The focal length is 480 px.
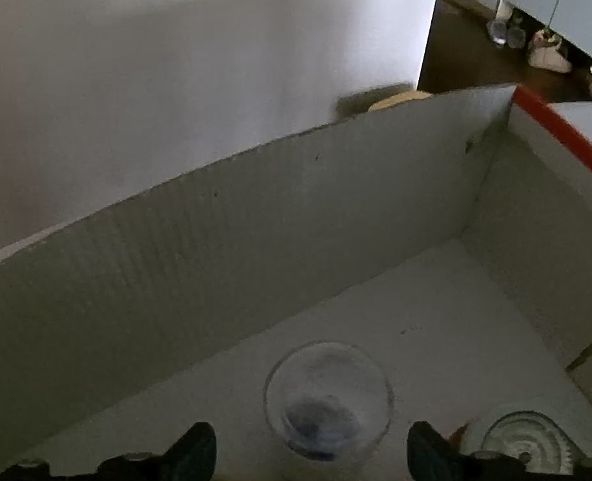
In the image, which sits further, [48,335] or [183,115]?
[183,115]

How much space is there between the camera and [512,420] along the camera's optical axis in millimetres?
165

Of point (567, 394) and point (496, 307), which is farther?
point (496, 307)

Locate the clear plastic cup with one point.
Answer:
[328,416]

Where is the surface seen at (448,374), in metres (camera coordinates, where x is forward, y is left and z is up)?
(0.212, -0.071, -0.062)

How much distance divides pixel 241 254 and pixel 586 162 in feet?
0.46

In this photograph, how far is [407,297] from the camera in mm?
237

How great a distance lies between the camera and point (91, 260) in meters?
0.14

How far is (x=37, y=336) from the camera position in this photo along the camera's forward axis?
0.462 ft

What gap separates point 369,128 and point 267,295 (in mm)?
81

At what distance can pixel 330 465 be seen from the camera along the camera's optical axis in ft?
0.42

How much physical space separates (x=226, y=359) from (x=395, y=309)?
0.280 ft

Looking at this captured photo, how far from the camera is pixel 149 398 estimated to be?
0.20 metres

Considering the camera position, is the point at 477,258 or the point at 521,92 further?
the point at 477,258

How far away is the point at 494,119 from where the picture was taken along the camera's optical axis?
0.20 meters

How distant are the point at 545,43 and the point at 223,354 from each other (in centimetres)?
228.6

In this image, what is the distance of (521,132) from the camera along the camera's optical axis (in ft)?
0.63

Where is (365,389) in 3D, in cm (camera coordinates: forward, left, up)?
(14.0, -2.1, -4.5)
